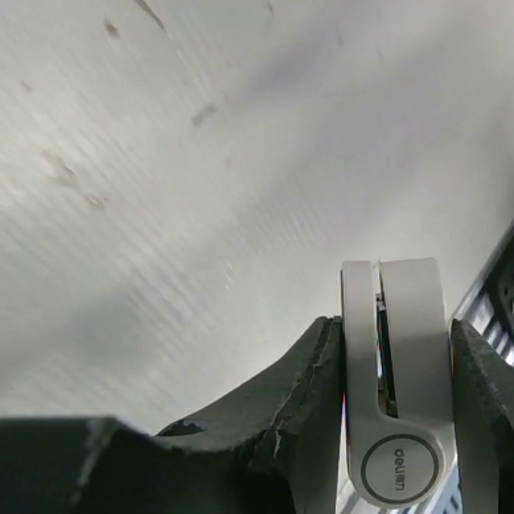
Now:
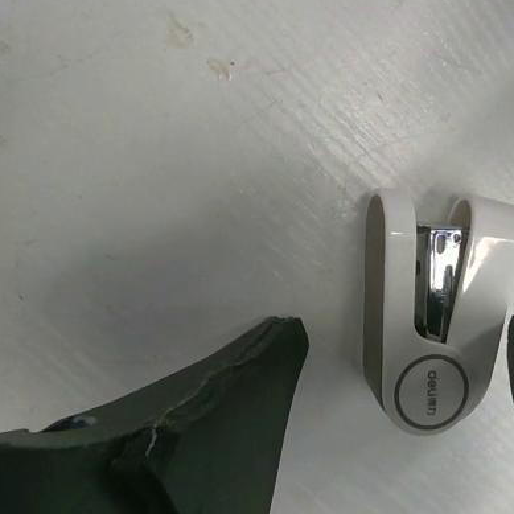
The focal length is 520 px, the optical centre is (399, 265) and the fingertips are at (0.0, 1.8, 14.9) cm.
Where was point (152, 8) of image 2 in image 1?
[40, 149]
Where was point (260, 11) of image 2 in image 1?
[131, 163]
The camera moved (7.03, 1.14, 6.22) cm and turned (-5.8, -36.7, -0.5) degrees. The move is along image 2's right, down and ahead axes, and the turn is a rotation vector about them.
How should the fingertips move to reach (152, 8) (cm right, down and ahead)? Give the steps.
Same point in image 1: (40, 149)
Lens distortion: small
Without the rotation = (40, 149) rotated by (5.8, 36.7, 0.5) degrees = (416, 116)
Shift in x = 416 - 152 = 264 px
Pixels from centre = 416 - 399 = 17 px
Depth = (focal length · move right - pixels from centre · move ahead) / shift = (520 · 7.03 - 17 · 6.22) / 264 = (3655.6 - 105.74) / 264 = 3549.86 / 264 = 13.4 cm
Right of the camera ≈ -6.5 cm
Down from the camera ≈ -6.7 cm
From the fingertips = (right, down, depth) - fingertips = (-6.5, -6.7, 13.4) - (0.0, 1.8, 14.9) = (-6.5, -8.5, -1.5) cm
Is that point where the fingertips would close? no
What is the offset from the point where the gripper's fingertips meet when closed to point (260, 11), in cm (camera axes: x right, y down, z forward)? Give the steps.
Same point in image 1: (131, 163)
Lens distortion: small
Without the rotation = (131, 163) rotated by (5.8, 36.7, 0.5) degrees = (485, 118)
Shift in x = 485 - 260 = 225 px
Pixels from centre = 485 - 399 = 86 px
Depth = (focal length · move right - pixels from centre · move ahead) / shift = (520 · 7.03 - 86 · 6.22) / 225 = (3655.6 - 534.92) / 225 = 3120.68 / 225 = 13.9 cm
Right of the camera = (x - centre x) · depth / focal length = (260 - 399) · 13.9 / 520 = -3.7 cm
Down from the camera = (y - centre y) · depth / focal length = (11 - 265) · 13.9 / 520 = -6.8 cm
From the fingertips = (right, down, depth) - fingertips = (-3.7, -6.8, 13.9) - (0.0, 1.8, 14.9) = (-3.7, -8.6, -1.0) cm
Is that point where the fingertips would close? no
